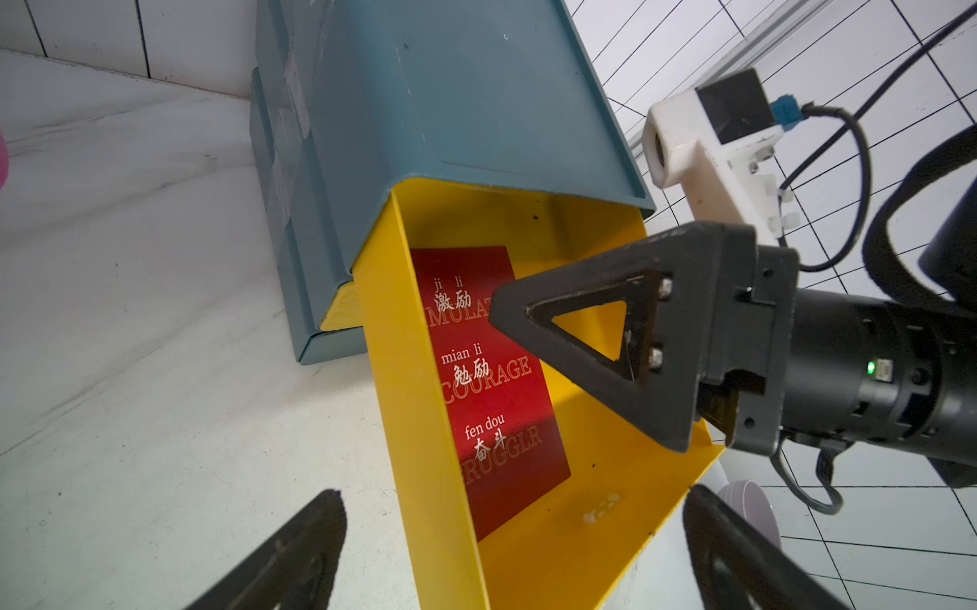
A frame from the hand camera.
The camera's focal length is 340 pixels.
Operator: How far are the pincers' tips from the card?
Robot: Measured at the fingertips, my distance to the card is 9.2 centimetres.
